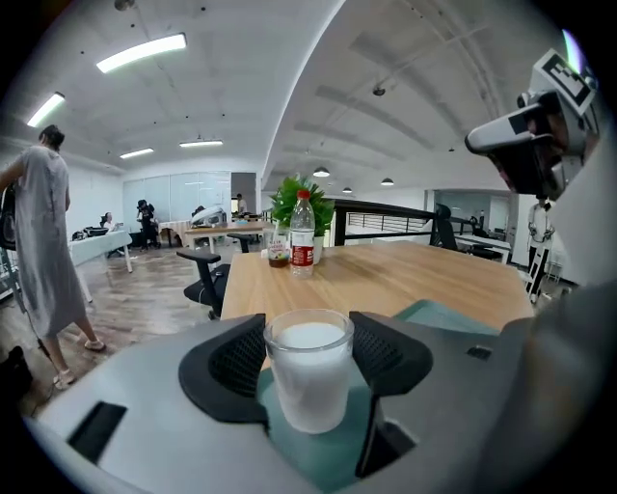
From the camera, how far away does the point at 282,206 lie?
404 mm

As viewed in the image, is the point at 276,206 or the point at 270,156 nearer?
the point at 276,206

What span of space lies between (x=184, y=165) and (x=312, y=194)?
224.27 inches

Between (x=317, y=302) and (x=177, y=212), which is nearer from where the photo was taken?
(x=317, y=302)

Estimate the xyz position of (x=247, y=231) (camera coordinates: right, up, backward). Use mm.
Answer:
(-645, 147, -1483)

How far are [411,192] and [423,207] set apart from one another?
86.0 centimetres

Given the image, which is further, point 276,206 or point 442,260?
point 442,260

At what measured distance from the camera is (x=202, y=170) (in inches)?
152.35

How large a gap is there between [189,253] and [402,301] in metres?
0.876

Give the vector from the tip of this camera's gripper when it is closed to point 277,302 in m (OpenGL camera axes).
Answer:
(-0.071, -0.065, -0.174)

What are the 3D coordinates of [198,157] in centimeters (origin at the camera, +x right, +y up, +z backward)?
(-360.4, 286.7, -369.7)

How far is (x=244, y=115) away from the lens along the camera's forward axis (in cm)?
292.0

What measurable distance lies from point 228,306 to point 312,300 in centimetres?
17.3

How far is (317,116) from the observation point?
3134mm

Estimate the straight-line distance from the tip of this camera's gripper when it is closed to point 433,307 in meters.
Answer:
0.284

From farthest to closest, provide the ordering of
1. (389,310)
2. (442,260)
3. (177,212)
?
(177,212), (442,260), (389,310)

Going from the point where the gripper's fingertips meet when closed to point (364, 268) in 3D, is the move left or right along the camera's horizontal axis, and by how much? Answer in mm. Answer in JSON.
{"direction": "right", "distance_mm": 186}

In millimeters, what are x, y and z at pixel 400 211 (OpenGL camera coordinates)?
(793, 283, -1109)

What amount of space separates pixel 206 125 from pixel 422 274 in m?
5.518

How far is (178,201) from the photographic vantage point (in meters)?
3.771

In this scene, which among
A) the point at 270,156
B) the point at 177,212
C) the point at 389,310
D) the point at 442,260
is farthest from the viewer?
the point at 177,212

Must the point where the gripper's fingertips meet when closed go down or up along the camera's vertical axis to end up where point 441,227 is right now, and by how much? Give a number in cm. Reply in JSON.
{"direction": "up", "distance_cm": 23.1}

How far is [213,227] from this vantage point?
1425mm

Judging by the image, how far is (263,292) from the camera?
318 mm

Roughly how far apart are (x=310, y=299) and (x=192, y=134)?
233.05 inches

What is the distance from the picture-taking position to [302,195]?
0.357 metres

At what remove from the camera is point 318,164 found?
238.10 inches
